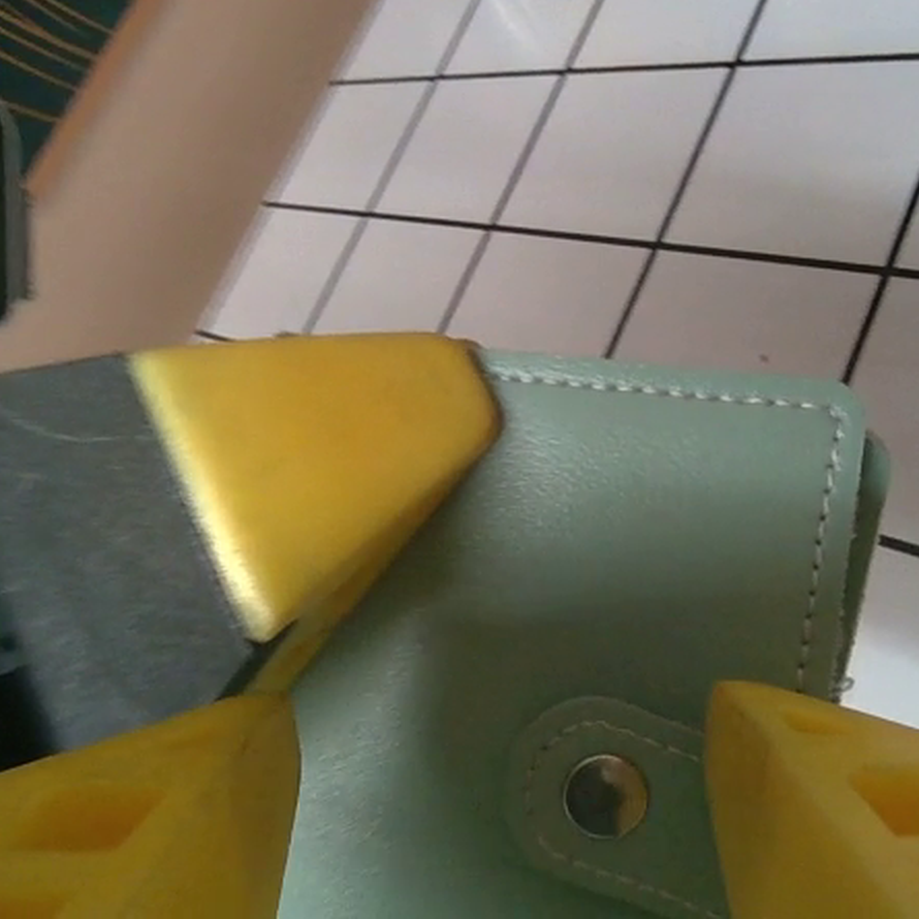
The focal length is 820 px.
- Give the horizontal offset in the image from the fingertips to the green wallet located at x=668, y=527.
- 19 mm right
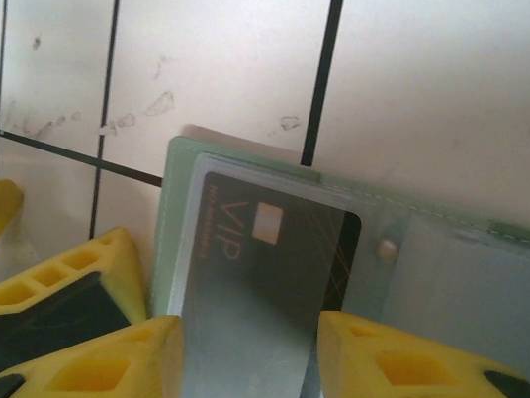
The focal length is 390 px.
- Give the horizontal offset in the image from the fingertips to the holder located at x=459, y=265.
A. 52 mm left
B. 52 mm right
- B.
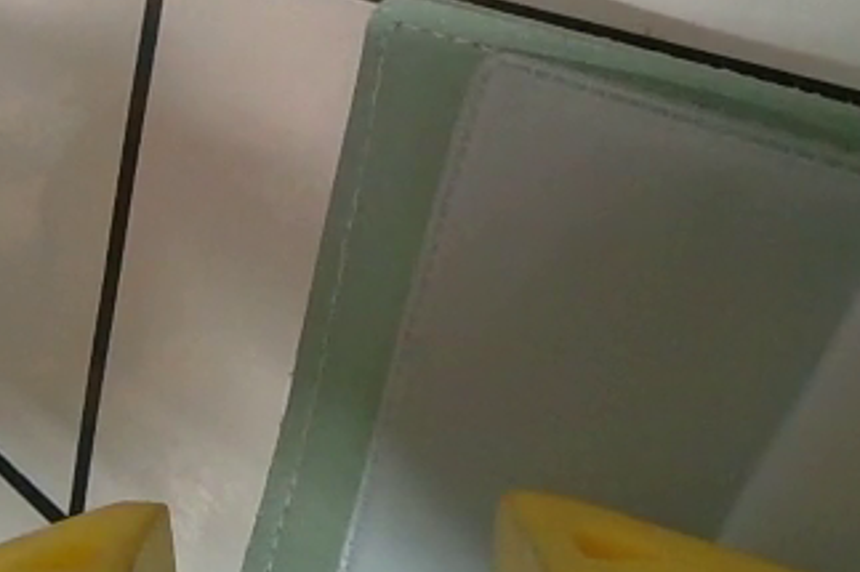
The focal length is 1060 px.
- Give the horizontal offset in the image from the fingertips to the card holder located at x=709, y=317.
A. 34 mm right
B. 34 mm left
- A.
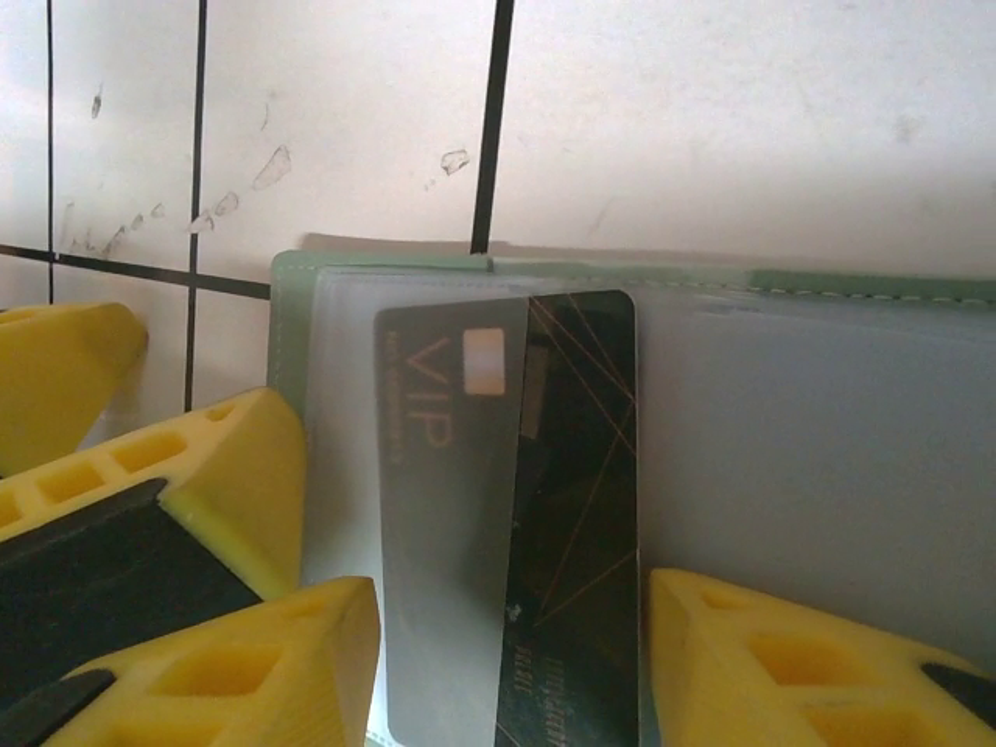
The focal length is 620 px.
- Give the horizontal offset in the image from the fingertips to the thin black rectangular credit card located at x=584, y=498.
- 12 mm right
